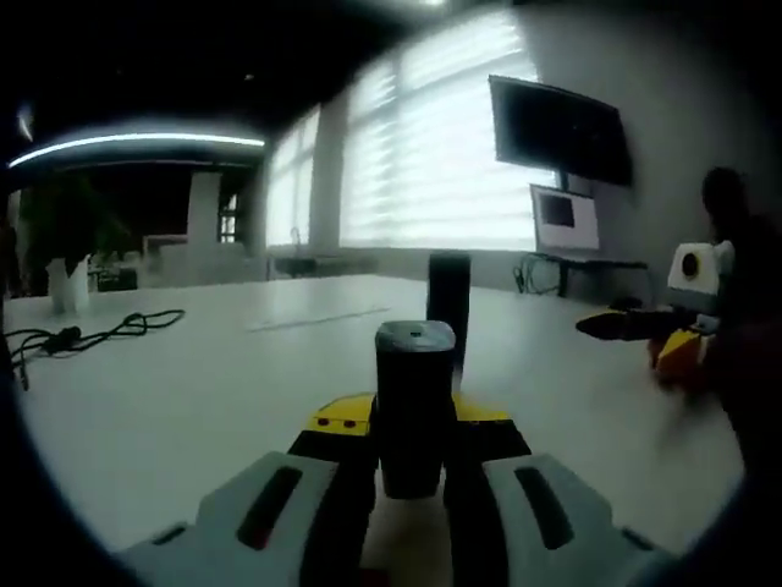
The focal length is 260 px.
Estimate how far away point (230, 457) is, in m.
0.110
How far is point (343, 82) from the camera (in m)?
2.156
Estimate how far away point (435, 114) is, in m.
1.451
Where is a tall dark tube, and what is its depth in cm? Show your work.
Pixel: (449, 268)
Edges: (426, 311), (468, 313)
Span in the image = √((468 - 426)² + (313 - 311)²) = 42 px
Real span ≈ 2.9 cm
Distance = focal length × real span / span in the image = 260 × 2.9 / 42 = 18.0 cm
